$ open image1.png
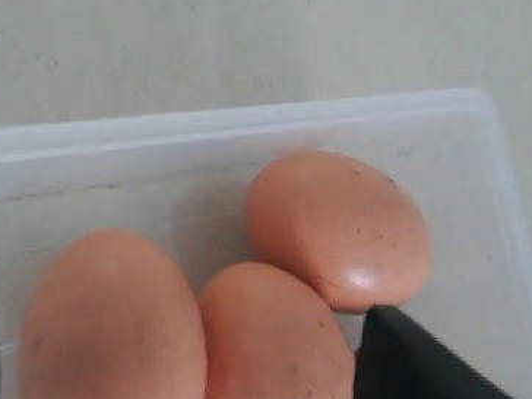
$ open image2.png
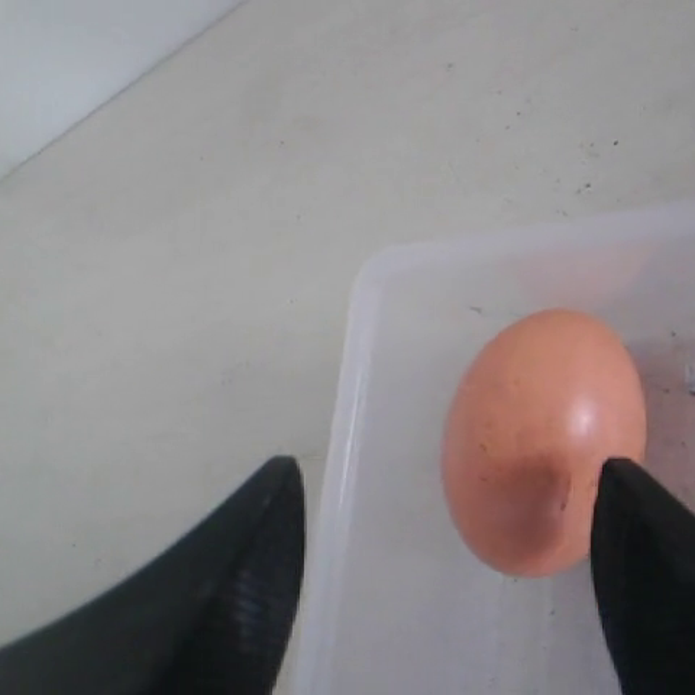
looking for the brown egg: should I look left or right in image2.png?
right

